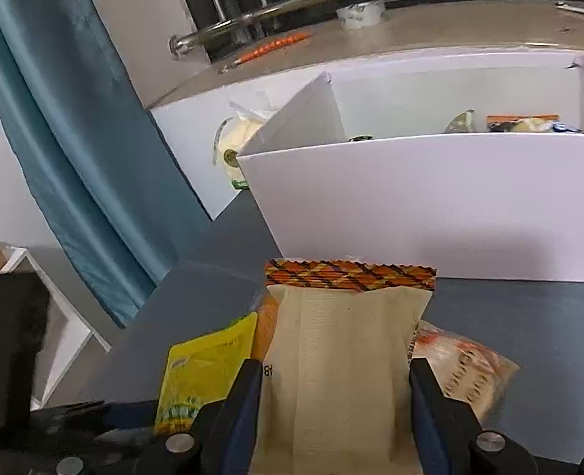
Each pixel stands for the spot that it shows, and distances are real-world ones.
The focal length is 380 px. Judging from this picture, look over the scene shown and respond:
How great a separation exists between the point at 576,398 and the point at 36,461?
0.28 metres

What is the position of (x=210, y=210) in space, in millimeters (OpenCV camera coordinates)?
(-175, -59, 814)

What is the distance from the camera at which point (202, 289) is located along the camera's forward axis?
1.228ft

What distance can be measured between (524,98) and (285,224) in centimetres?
28.2

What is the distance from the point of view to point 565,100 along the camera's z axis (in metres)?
0.31

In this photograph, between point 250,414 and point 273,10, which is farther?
point 273,10

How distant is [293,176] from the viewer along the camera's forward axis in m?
0.27

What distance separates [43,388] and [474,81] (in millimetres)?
1142

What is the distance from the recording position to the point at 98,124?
601mm

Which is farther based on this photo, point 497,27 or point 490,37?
point 497,27

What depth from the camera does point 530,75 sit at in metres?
0.31

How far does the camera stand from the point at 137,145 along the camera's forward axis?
0.67m

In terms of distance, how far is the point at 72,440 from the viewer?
0.14 metres

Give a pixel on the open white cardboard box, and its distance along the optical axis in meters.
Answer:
(451, 208), 0.234 meters

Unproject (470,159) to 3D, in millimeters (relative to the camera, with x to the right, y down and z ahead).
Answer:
(103, -47, 205)

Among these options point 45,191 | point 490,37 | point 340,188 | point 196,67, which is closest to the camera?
point 340,188

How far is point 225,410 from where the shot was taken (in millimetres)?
88

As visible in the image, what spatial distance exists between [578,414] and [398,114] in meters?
0.35
